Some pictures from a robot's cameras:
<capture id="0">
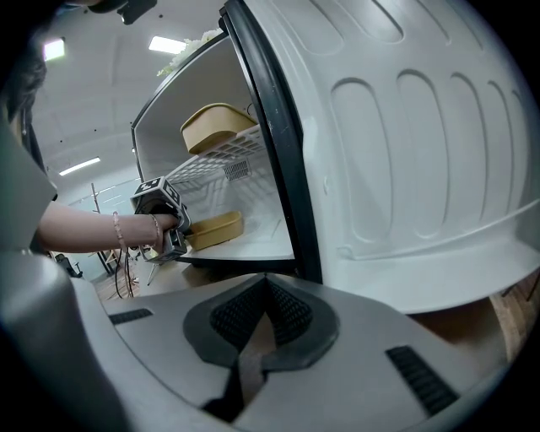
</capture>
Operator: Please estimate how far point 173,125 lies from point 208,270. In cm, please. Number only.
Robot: 46.4
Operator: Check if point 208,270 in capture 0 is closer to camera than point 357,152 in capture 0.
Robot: No
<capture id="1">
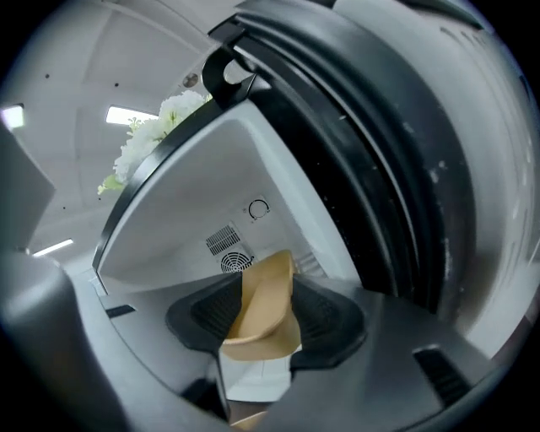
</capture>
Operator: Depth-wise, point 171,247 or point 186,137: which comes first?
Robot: point 186,137
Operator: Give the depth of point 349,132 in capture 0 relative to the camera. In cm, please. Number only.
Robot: 8.3
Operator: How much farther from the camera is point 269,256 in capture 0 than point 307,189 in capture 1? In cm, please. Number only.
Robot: 15.1
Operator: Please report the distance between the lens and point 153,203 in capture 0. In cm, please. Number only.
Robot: 20.3
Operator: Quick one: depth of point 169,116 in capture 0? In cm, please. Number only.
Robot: 25.9
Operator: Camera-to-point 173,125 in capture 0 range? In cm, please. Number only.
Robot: 30.8
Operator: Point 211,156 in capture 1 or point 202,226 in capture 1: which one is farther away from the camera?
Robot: point 202,226 in capture 1
